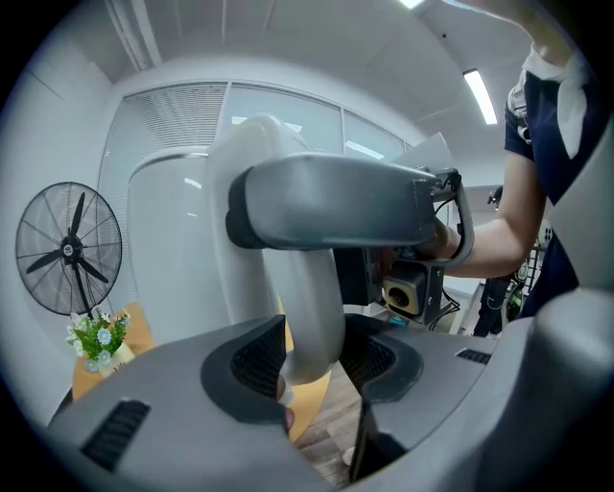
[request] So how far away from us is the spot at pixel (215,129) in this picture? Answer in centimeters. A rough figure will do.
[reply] 78 cm
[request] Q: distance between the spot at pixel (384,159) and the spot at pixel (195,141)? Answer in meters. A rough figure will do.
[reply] 1.85 m
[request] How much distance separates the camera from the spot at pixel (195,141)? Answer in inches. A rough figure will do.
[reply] 29 in
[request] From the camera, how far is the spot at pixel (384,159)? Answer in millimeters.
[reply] 1430 mm
